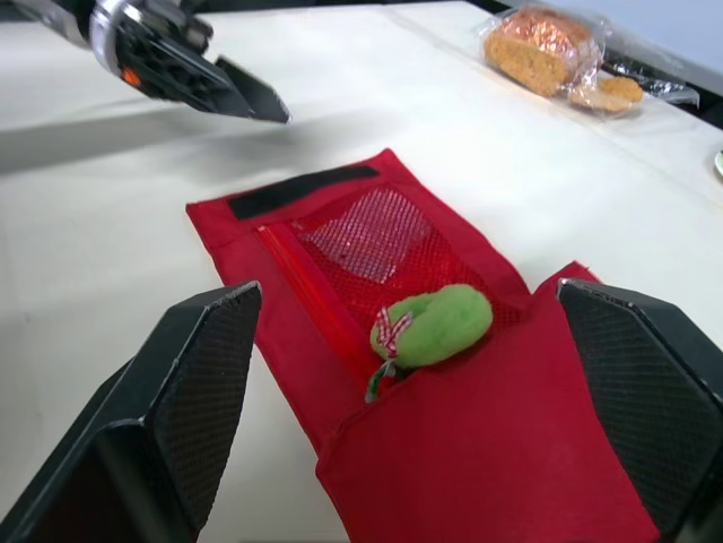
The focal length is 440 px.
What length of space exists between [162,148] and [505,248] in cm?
28.8

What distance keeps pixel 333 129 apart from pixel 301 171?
0.075m

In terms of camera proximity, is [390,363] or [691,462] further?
[390,363]

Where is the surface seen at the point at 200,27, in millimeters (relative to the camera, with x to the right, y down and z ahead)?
(-120, -180, 325)

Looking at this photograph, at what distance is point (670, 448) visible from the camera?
0.212 ft

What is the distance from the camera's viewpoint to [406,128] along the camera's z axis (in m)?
0.435

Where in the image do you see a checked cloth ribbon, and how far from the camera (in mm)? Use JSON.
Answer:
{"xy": [392, 330], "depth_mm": 217}

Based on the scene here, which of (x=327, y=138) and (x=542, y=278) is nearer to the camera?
(x=542, y=278)

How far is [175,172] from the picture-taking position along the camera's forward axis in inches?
13.70

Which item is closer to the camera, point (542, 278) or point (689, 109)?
point (542, 278)

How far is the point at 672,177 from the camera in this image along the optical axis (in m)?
0.442

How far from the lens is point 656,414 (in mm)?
68

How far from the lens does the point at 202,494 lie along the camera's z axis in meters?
0.069

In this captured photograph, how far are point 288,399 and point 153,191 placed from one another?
201mm

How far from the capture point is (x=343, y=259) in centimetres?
28.9

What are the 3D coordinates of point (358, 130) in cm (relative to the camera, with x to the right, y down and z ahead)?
(-0.3, -13.3, 41.9)

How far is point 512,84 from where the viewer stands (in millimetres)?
552

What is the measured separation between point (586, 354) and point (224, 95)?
0.978 feet
